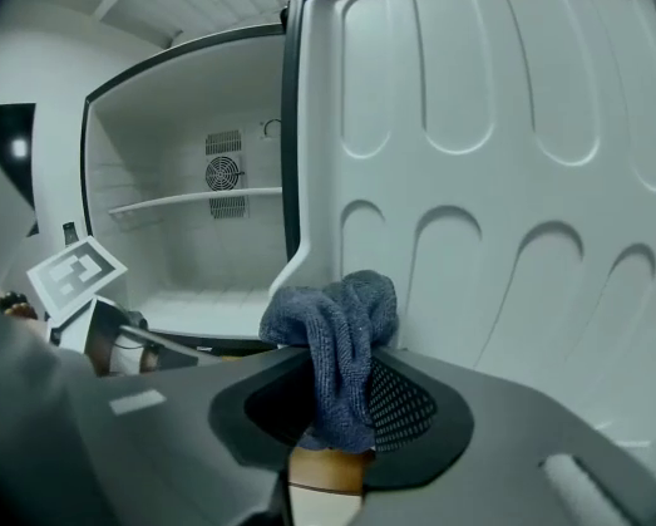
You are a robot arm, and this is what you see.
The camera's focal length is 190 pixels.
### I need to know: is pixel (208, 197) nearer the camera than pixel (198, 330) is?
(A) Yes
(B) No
(A)

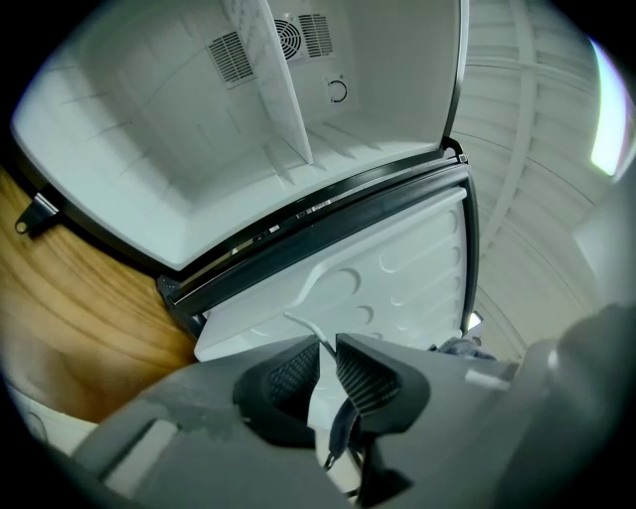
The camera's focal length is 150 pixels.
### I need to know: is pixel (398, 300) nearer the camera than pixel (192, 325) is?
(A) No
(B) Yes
(A)

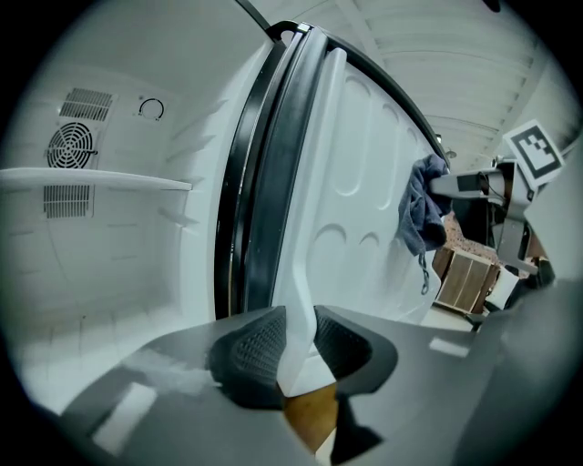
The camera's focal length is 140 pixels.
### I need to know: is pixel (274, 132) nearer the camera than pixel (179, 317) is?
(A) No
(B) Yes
(B)

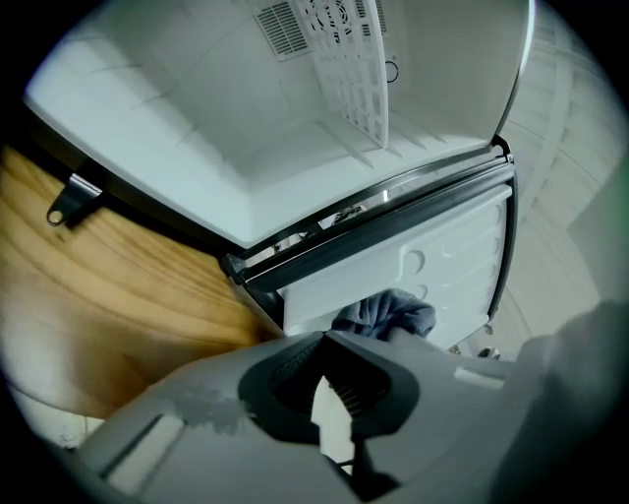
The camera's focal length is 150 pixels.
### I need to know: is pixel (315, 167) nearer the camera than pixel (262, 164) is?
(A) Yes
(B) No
(A)

